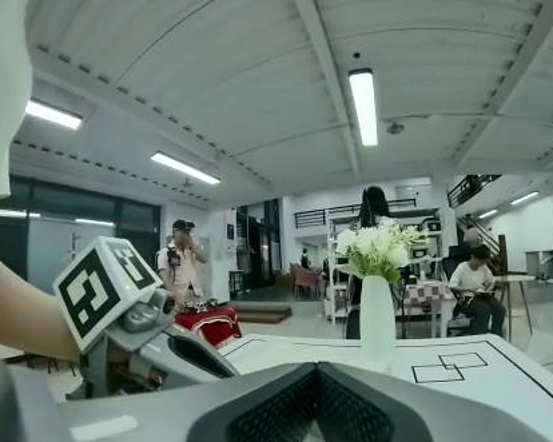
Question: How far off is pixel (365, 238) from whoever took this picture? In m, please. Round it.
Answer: 0.35 m from the camera.

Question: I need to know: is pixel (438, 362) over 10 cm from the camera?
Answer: yes

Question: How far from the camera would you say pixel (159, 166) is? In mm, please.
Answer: 3468 mm from the camera.

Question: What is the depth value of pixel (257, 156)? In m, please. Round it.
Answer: Roughly 3.42 m from the viewpoint.

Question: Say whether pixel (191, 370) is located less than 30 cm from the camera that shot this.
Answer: yes

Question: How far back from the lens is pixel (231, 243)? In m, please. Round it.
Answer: 5.21 m.

